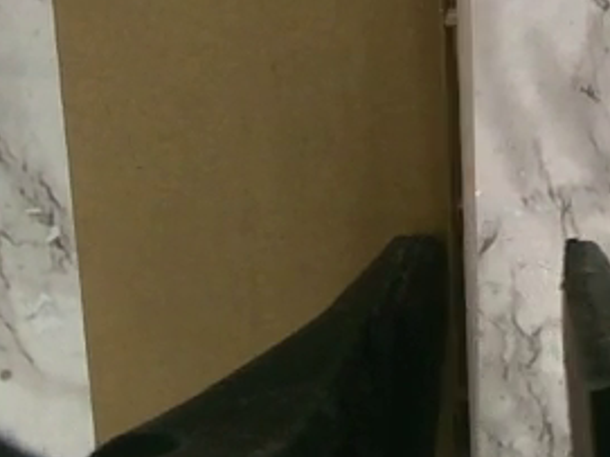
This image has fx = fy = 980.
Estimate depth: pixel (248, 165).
5.8 inches
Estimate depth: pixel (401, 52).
5.4 inches
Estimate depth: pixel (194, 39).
5.7 inches
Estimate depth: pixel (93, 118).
6.0 inches
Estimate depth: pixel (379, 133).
5.6 inches
